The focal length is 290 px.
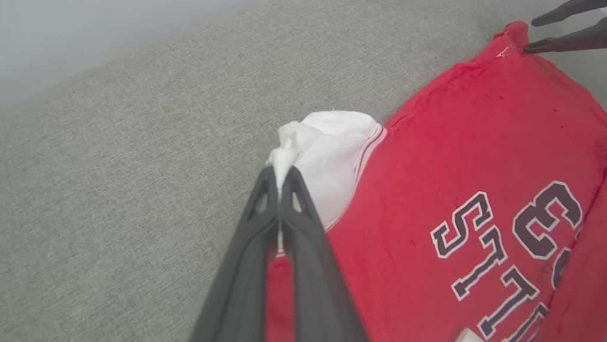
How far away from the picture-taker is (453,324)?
0.219 m

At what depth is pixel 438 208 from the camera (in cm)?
24.8

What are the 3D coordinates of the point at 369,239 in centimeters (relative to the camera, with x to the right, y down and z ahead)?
(5.2, 5.2, 23.0)

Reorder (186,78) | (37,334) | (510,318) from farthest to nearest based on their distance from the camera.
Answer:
(186,78), (510,318), (37,334)

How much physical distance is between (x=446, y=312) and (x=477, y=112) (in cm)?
19.3

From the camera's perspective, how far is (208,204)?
228mm

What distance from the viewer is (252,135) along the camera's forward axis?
257 millimetres

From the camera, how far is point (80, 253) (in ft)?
0.673

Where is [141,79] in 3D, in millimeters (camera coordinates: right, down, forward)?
(-163, -93, 280)

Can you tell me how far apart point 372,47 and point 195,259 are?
0.912ft

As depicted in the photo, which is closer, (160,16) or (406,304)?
(406,304)

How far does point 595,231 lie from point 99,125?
46.3 cm

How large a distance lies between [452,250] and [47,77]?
582 mm

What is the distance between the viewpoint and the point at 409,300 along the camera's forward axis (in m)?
0.218

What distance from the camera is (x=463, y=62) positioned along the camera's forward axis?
326 mm

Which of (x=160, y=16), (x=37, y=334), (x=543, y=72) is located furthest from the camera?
(x=160, y=16)

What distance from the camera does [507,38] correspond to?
335mm

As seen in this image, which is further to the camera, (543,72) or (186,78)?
(543,72)

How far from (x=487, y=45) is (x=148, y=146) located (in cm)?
38.9

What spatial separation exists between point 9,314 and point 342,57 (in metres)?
0.352

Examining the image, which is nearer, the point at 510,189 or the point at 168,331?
the point at 168,331

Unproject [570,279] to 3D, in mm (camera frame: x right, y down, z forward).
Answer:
(224, 91, 246)

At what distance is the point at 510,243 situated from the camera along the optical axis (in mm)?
250
